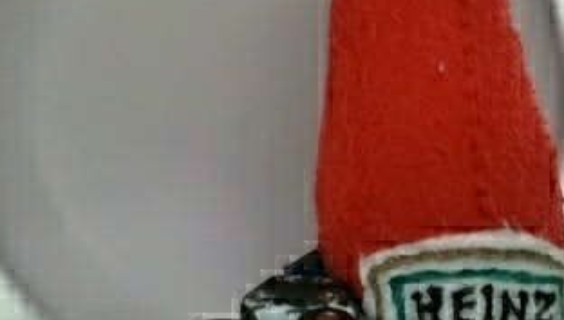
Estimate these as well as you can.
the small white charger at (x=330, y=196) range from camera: no small white charger visible
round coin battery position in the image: not visible
